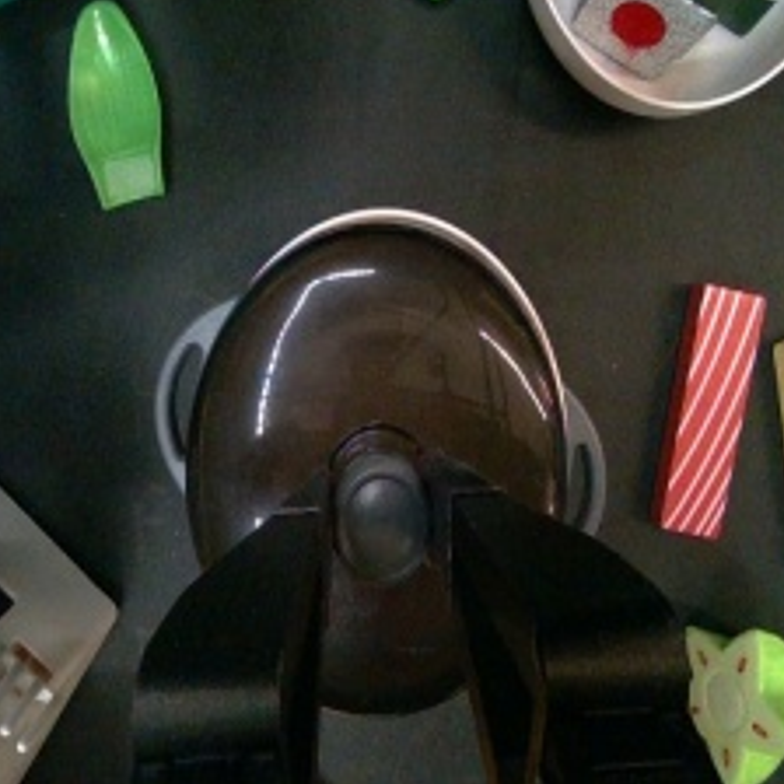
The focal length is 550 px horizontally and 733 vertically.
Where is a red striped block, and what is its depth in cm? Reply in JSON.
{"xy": [715, 404], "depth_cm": 22.1}
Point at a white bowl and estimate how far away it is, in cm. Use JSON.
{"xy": [624, 92], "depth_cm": 18.8}
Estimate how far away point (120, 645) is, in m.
0.245
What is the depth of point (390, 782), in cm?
25.4
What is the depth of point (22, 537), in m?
0.222
